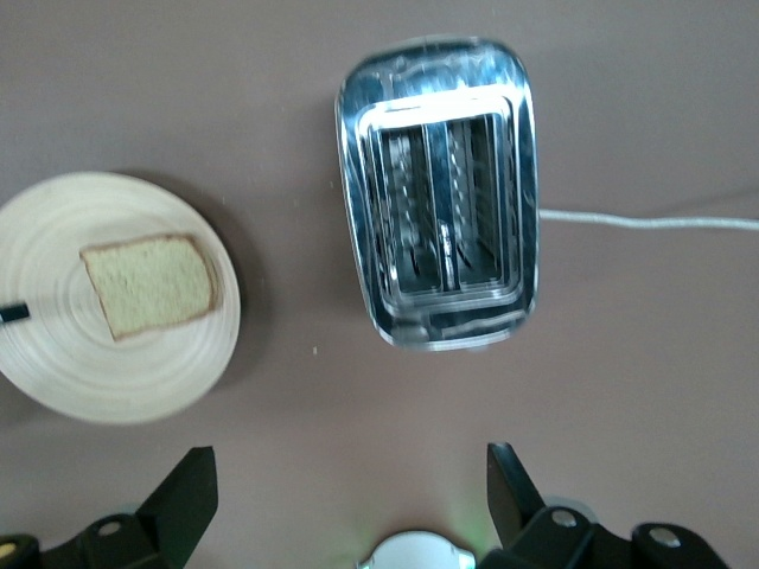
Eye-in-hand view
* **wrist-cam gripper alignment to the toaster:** Right by 5.7 centimeters, up by 11.2 centimeters.
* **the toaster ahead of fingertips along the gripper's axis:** 21.7 centimeters.
